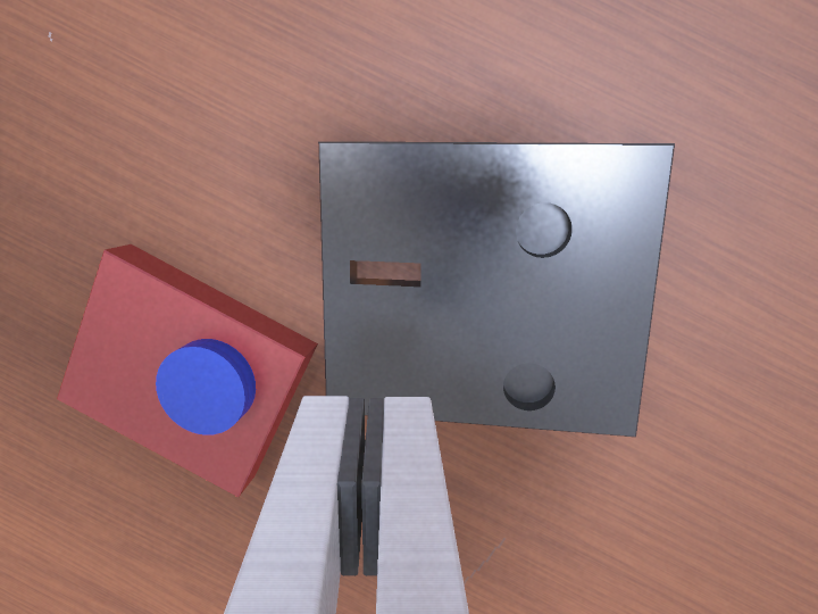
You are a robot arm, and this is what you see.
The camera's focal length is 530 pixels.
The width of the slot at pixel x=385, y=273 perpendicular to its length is 0.7 centimetres.
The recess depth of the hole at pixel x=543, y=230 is 0.6 centimetres.
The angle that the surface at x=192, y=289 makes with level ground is 89 deg.
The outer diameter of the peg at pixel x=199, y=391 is 2.7 centimetres.
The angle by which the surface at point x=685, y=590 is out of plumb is 90 deg.
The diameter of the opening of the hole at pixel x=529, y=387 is 1.4 centimetres.
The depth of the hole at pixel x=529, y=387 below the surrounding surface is 0.5 centimetres.
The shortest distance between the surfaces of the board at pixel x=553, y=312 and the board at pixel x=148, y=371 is 0.5 centimetres.
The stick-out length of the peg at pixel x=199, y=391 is 0.7 centimetres.
